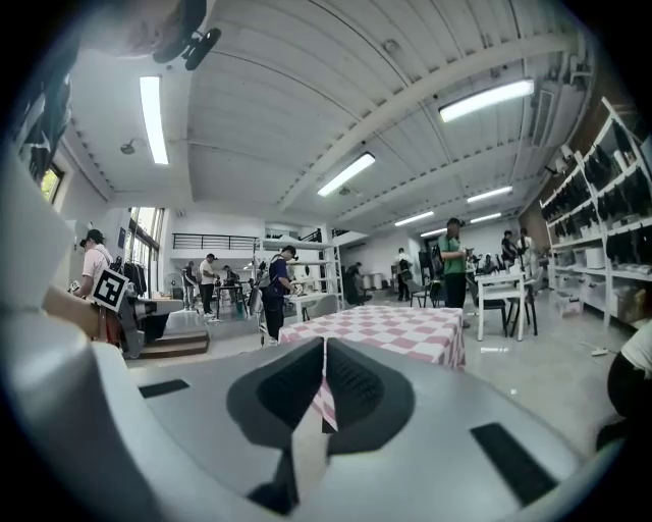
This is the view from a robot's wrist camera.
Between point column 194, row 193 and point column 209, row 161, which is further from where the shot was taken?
Probably point column 194, row 193.

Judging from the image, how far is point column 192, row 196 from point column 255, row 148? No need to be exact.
About 174 centimetres apart.

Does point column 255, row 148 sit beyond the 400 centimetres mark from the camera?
no

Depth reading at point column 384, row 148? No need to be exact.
Maybe 205 centimetres.

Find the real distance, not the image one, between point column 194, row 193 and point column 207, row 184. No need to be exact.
44 centimetres

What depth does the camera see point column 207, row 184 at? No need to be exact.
228 centimetres from the camera.

